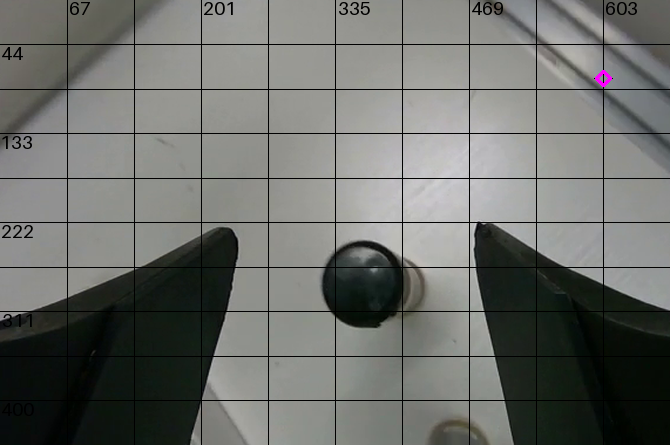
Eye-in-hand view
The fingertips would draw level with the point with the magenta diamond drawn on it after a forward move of 18 centimeters.
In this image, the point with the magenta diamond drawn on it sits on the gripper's right.
